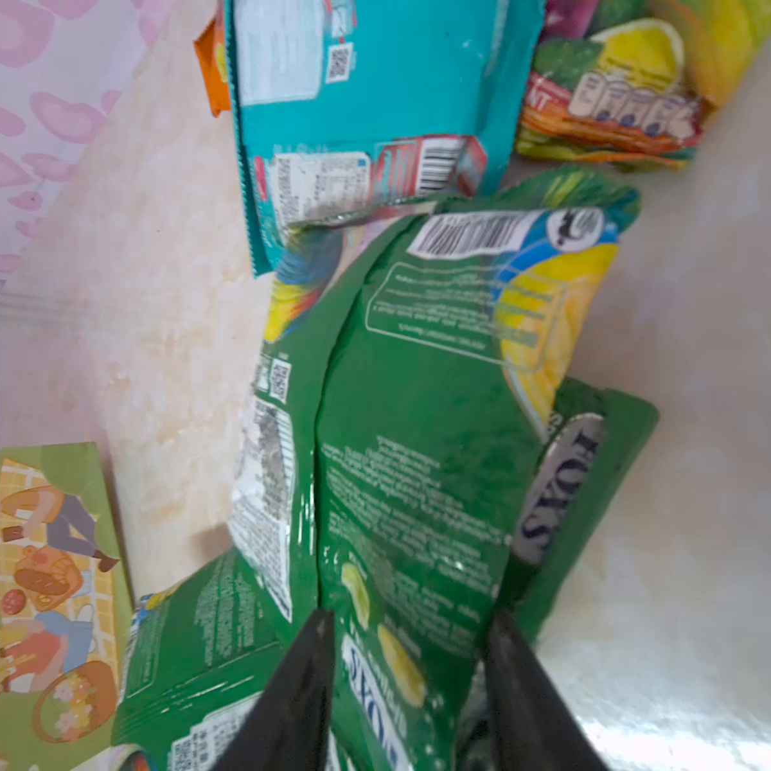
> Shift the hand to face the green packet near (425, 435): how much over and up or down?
right: 0.5 cm and up: 4.0 cm
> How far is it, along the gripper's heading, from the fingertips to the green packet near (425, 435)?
1.3 cm
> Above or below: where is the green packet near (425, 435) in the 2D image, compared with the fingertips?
above
